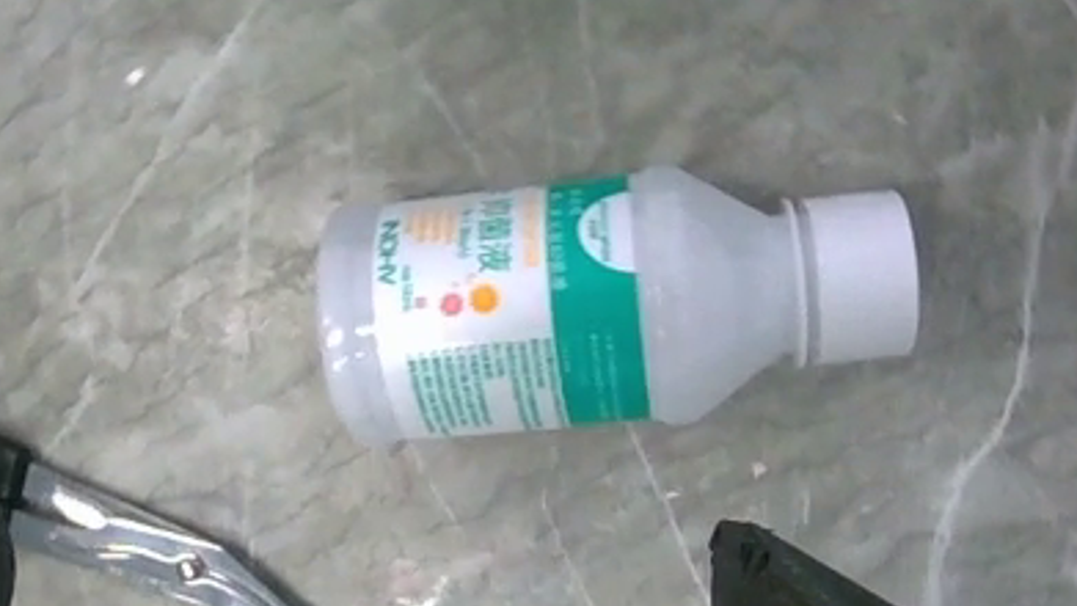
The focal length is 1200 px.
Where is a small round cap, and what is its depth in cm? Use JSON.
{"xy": [858, 227], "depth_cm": 19.5}
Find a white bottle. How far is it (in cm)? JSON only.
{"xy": [590, 301], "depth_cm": 19.6}
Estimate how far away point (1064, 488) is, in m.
0.228
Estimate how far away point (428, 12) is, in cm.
23.9
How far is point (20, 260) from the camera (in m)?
0.265
